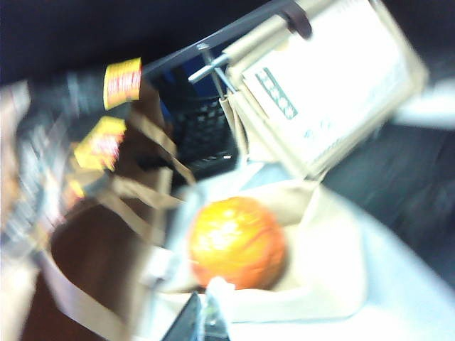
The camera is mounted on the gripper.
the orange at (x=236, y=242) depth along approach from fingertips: 10.9 centimeters
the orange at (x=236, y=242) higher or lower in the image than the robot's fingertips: higher
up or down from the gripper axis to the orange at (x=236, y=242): down
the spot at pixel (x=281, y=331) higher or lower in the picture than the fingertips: lower
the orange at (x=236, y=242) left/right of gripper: right
